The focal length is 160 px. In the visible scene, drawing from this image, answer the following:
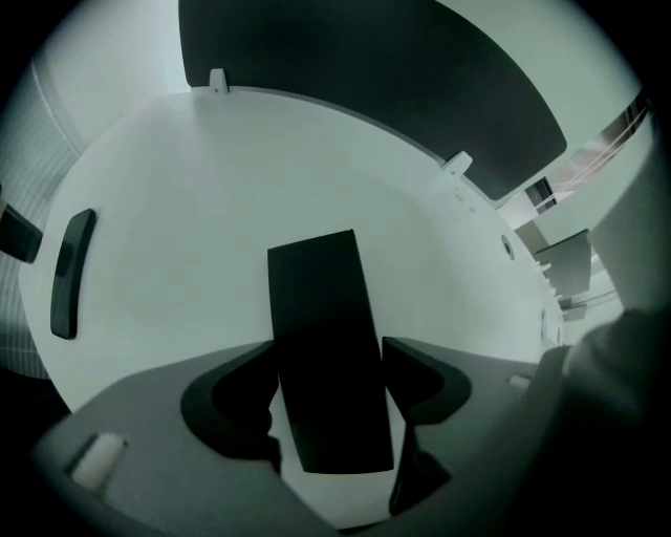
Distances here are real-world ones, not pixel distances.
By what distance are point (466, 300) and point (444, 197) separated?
0.167 meters

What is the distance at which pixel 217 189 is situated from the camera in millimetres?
120

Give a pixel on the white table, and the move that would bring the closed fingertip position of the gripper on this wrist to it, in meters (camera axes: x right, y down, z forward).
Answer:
[210, 189], offset (-0.127, -0.128, 0.008)

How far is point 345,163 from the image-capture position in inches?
6.84

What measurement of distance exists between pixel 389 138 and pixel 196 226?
323 millimetres

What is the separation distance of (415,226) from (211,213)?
208mm

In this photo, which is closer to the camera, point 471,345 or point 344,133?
point 471,345

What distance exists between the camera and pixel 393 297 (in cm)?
13.1

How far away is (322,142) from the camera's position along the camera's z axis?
178 millimetres

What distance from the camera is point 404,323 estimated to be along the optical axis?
0.126 m

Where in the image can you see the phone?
(70, 273)

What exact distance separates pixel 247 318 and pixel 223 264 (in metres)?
0.044

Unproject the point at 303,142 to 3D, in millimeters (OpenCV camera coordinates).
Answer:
(-41, -160, 169)

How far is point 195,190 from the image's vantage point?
11.3 cm

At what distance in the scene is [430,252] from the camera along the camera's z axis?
0.531 ft

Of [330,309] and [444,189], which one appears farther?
[444,189]

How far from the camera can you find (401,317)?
12.7 centimetres

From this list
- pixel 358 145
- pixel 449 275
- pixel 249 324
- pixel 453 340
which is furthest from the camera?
pixel 358 145

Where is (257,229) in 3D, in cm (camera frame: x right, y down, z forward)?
(-6.4, -3.1, 12.0)

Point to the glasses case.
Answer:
[320,346]
